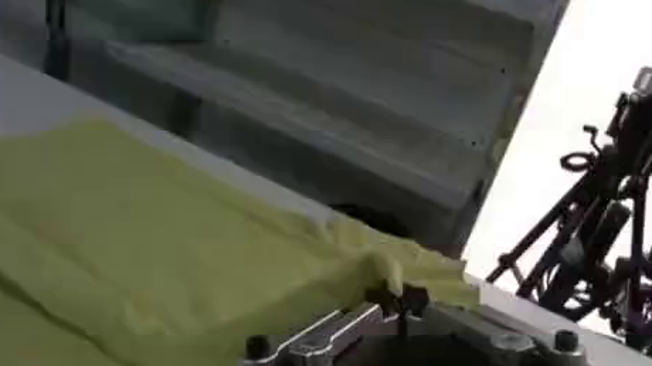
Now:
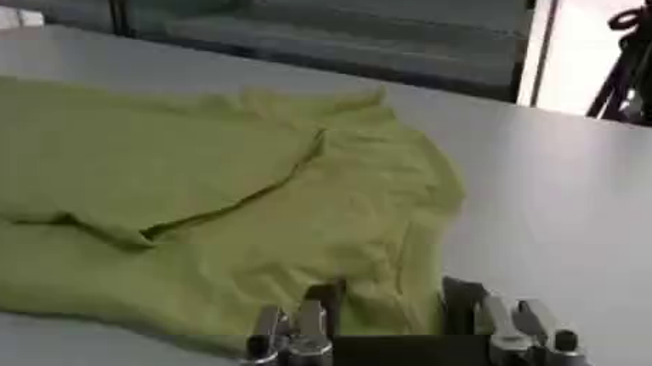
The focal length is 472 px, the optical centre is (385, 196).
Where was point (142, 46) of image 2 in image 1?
[69, 95]
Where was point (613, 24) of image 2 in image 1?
[563, 162]
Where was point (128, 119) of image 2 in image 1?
[12, 238]
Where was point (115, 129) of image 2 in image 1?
out of view
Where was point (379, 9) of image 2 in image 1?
[344, 84]
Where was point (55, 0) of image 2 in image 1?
out of view
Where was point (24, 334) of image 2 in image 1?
out of view
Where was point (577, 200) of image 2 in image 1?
out of view
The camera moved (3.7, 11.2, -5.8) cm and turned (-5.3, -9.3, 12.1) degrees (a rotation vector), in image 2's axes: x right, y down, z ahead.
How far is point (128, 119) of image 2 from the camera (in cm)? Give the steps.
Same point in image 1: (12, 238)
Lens distortion: small
With the camera's turn undone = (12, 238) rotated by (5.3, 9.3, -12.1) degrees = (136, 254)
Disparity in y = 254 − 119 = 135 px
Pixels from centre = 254 − 196 = 58 px
Depth = (focal length × move down − pixels from centre × move ahead) / disparity = (472 × 11.2 − 58 × (-5.8)) / 135 = (5286.4 − (-336.4)) / 135 = 5622.8 / 135 = 41.7 cm
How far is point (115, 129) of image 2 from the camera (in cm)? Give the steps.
Same point in image 1: out of view, so can't triangulate
Depth by eye ≈ 39.1 cm
